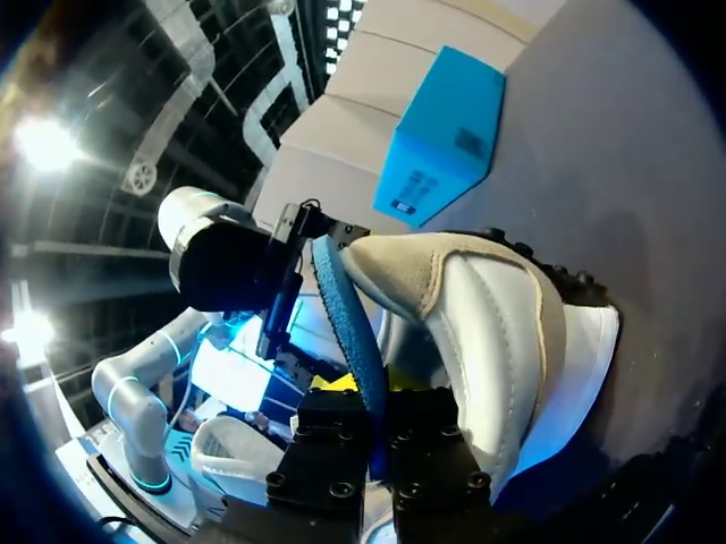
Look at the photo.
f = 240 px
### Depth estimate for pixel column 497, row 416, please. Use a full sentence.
Looking through the camera, pixel column 497, row 416 is about 2.4 in away.

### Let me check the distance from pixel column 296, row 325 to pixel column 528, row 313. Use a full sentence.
The segment joining pixel column 296, row 325 and pixel column 528, row 313 has a length of 79.0 in.

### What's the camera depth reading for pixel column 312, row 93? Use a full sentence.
The picture puts pixel column 312, row 93 at a depth of 173.8 in.

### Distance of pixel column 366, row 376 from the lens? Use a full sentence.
Pixel column 366, row 376 sits 3.0 in from the camera.

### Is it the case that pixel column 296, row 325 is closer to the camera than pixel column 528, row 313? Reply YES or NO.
NO

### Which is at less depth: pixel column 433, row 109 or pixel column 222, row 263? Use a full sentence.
Of pixel column 222, row 263 and pixel column 433, row 109, the one nearer the lens is pixel column 222, row 263.

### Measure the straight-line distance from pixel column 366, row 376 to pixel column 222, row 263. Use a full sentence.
Between pixel column 366, row 376 and pixel column 222, row 263, the distance is 5.1 in.

